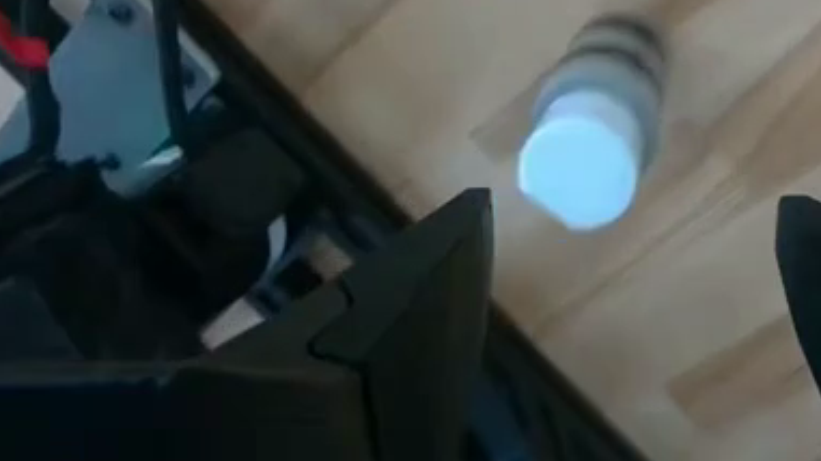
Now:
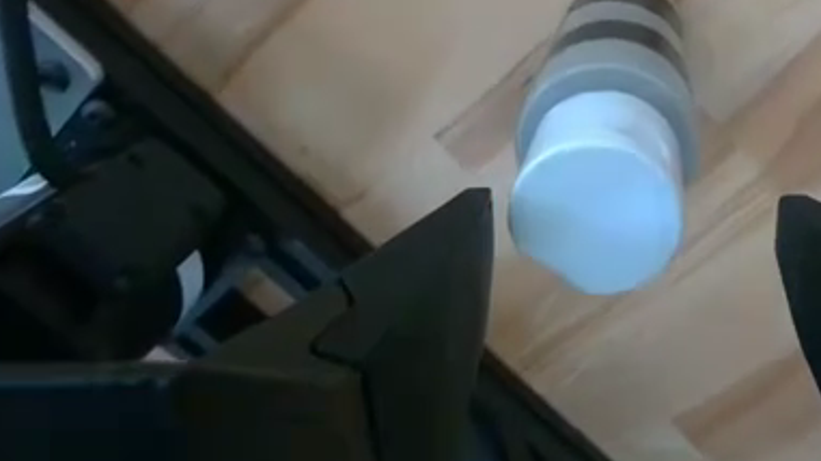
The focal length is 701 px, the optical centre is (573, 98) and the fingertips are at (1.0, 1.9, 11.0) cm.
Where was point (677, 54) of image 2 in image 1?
[654, 74]
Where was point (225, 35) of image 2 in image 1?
[310, 50]
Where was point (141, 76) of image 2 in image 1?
[246, 80]
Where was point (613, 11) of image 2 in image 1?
[610, 34]
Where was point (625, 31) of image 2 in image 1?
[616, 49]
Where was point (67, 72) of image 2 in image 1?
[193, 73]
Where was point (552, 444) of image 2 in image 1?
[559, 404]
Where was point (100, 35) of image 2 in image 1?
[217, 47]
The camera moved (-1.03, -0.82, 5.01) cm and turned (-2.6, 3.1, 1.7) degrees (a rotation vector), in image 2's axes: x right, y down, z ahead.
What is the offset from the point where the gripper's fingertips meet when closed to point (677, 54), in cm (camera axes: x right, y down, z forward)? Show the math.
Same point in image 1: (654, 74)
Lens distortion: small
With the camera's turn undone = (654, 74) rotated by (2.6, -3.1, -1.7) degrees = (615, 40)
Shift in x = 615 - 677 = -62 px
Pixels from centre = 615 - 573 = 42 px
Depth = (focal length × move right - pixels from centre × move ahead) / shift = (701 × (-1.03) - 42 × 5.01) / (-62) = (-722.03 - 210.42) / (-62) = -932.45 / (-62) = 15.0 cm
Right of the camera = (x - centre x) × depth / focal length = (677 - 573) × 15.0 / 701 = 2.2 cm
Down from the camera = (y - centre y) × depth / focal length = (54 - 98) × 15.0 / 701 = -0.9 cm
From the fingertips = (right, down, depth) - fingertips = (2.2, -0.9, 15.0) - (1.0, 1.9, 11.0) = (1.2, -2.8, 4.0) cm
Would closing now pinch that exact spot? no
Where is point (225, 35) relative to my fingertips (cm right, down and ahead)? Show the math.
Same point in image 1: (310, 50)
Lens distortion: small
With the camera's turn undone = (310, 50) rotated by (2.6, -3.1, -1.7) degrees = (263, 25)
Shift in x = 263 - 225 = 38 px
Pixels from centre = 263 - 573 = -310 px
Depth = (focal length × move right - pixels from centre × move ahead) / shift = (701 × (-1.03) - (-310) × 5.01) / 38 = (-722.03 - (-1553.1)) / 38 = 831.07 / 38 = 21.9 cm
Right of the camera = (x - centre x) × depth / focal length = (225 - 573) × 21.9 / 701 = -10.9 cm
Down from the camera = (y - centre y) × depth / focal length = (35 - 98) × 21.9 / 701 = -2.0 cm
From the fingertips = (right, down, depth) - fingertips = (-10.9, -2.0, 21.9) - (1.0, 1.9, 11.0) = (-11.9, -3.9, 10.9) cm
Would closing now pinch that exact spot? no
